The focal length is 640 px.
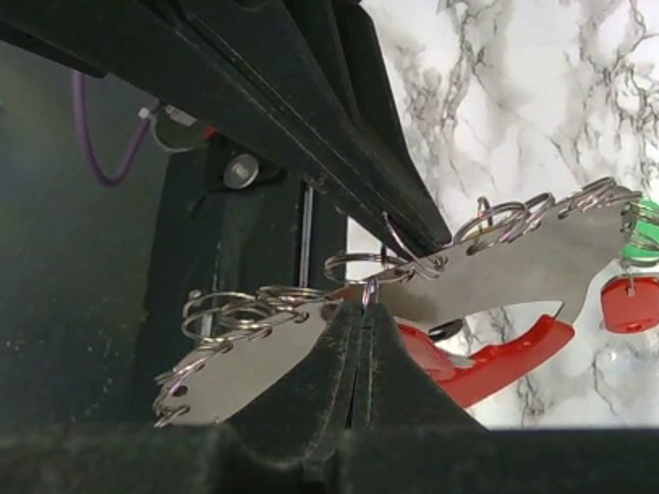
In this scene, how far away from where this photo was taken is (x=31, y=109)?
26.33 inches

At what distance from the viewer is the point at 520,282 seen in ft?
0.60

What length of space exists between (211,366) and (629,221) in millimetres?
123

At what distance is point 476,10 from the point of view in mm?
469

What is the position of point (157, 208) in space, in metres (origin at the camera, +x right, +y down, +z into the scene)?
(-0.136, -0.031, 0.523)

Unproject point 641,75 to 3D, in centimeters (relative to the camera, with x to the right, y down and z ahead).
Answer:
(19.9, -10.9, 38.5)

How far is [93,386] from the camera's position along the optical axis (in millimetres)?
473

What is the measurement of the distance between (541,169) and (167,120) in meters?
0.33

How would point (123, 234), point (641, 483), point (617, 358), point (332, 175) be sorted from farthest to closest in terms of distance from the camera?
point (123, 234) > point (617, 358) > point (332, 175) > point (641, 483)

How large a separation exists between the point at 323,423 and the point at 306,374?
0.02 meters

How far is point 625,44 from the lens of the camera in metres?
0.40

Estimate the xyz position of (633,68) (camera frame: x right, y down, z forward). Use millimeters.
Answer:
(196, -115, 389)

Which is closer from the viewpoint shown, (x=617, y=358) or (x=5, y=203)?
(x=617, y=358)

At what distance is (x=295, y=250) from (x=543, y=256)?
28.4cm

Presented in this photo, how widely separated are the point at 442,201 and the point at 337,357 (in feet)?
1.03

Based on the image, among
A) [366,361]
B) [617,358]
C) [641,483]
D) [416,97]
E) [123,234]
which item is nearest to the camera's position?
[641,483]

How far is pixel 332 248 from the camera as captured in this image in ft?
1.44

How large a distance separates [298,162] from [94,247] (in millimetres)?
421

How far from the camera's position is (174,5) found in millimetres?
141

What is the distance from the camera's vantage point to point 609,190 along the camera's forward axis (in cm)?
17.0

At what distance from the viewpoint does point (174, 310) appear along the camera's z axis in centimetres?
47.0

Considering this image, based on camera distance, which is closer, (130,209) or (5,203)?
(130,209)

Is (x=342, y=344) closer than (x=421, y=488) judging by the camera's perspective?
No
